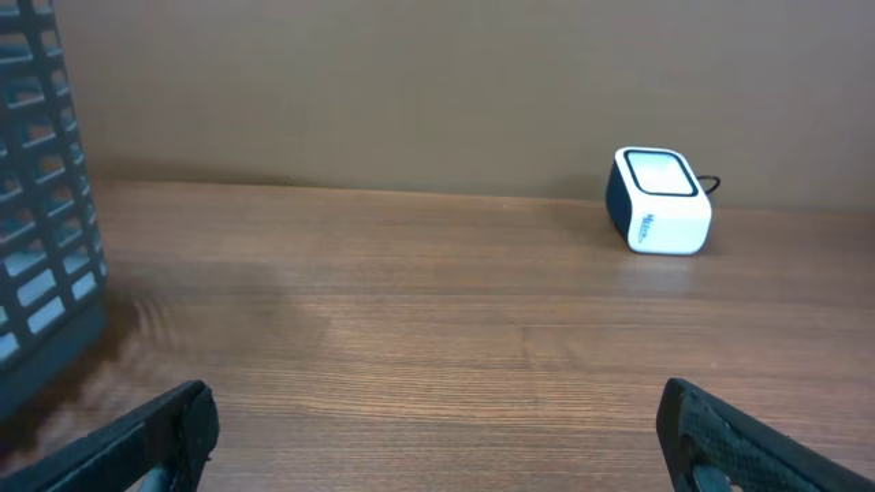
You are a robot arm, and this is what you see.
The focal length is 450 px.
To reach the basket at (x=41, y=246), the scanner would have to move horizontally in the image, toward the left.
Camera depth of the scanner relative to the basket at (x=41, y=246): farther.
